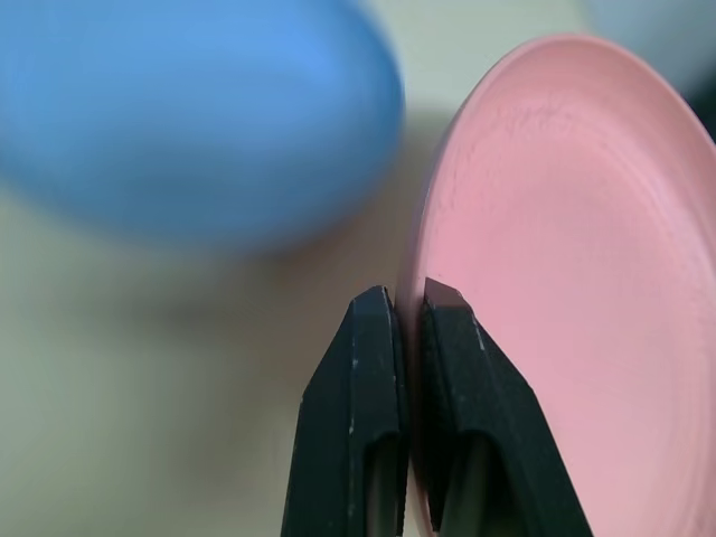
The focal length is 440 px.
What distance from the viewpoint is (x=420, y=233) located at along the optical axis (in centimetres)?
9.1

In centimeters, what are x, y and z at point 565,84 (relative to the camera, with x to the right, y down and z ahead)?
(7.5, -6.5, 15.4)

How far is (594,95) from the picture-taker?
164 mm

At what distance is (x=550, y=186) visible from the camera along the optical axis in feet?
0.505

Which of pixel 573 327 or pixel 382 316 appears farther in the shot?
pixel 573 327

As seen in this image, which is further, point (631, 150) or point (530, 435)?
point (631, 150)

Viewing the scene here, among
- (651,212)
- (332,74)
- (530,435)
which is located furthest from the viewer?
(332,74)

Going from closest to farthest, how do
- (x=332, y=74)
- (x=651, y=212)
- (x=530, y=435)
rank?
1. (x=530, y=435)
2. (x=651, y=212)
3. (x=332, y=74)

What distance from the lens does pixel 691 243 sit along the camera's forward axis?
19.8cm

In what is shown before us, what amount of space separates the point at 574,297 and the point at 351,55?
0.184 metres

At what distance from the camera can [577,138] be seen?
0.166 m

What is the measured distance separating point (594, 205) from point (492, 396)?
13.5 cm

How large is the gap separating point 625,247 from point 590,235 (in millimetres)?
25

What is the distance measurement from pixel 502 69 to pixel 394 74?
130 millimetres

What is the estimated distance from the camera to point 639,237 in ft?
0.599

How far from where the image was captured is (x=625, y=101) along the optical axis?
172 millimetres

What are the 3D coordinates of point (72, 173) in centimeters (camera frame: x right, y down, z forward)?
(-11.0, -3.7, 17.1)

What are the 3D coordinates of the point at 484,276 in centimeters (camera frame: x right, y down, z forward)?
(3.8, 0.3, 12.7)

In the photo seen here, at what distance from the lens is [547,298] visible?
14.1cm

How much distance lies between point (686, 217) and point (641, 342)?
6.9 centimetres

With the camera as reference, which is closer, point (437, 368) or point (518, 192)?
point (437, 368)

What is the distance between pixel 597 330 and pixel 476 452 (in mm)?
117

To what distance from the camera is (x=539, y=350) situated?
0.134 metres
